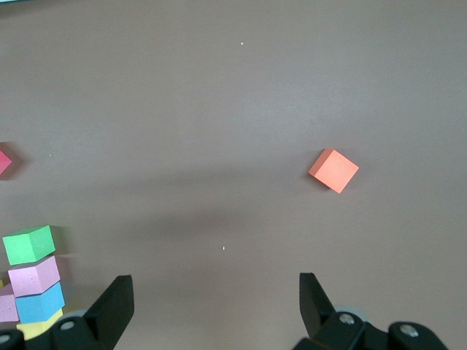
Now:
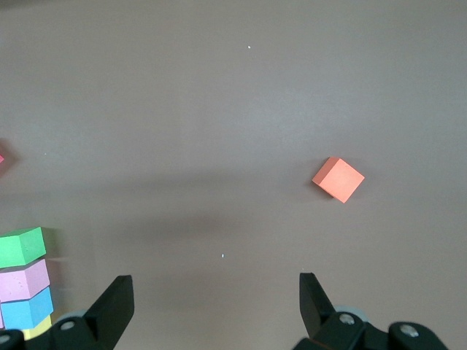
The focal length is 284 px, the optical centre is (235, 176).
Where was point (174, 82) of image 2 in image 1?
[171, 81]
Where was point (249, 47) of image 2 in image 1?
[242, 43]
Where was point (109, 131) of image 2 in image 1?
[110, 131]
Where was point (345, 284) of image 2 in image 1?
[344, 273]
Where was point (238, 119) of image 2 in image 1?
[234, 115]
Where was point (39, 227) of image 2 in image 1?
[47, 225]
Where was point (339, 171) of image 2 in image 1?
[334, 162]
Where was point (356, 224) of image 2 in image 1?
[353, 213]
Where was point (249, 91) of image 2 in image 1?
[243, 87]
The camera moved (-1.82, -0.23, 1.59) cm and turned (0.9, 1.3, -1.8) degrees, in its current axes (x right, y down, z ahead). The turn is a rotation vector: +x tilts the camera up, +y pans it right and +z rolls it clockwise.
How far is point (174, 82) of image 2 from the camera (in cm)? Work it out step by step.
Match in image 1: (171, 81)
Lens distortion: small
Corrected for the turn = (171, 81) rotated by (-0.9, -1.3, 1.8) degrees = (167, 83)
Disparity in x = 167 - 174 = -7 px, too small to triangulate
Depth by eye ≈ 56.6 cm
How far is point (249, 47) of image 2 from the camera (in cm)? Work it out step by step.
Match in image 1: (242, 43)
Lens distortion: small
Corrected for the turn = (242, 43) rotated by (-0.9, -1.3, 1.8) degrees = (240, 49)
Disparity in x = 240 - 249 = -9 px, too small to triangulate
Depth by eye ≈ 55.3 cm
